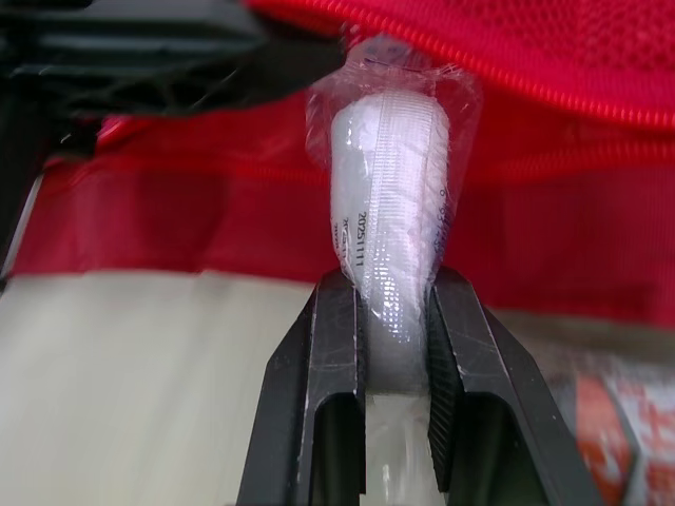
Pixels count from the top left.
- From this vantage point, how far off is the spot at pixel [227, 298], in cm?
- around 13.8 cm
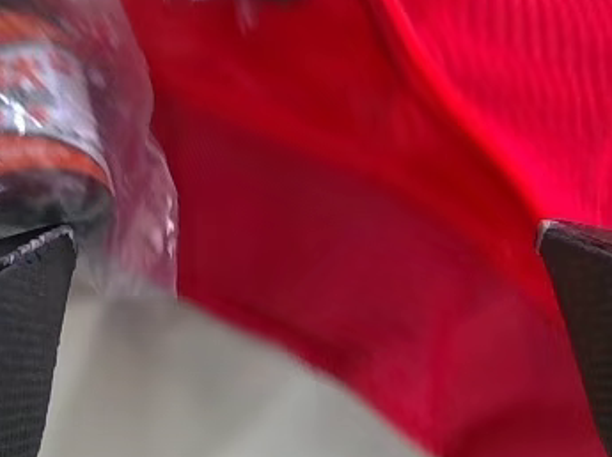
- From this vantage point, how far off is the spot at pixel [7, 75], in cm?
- around 9.6 cm
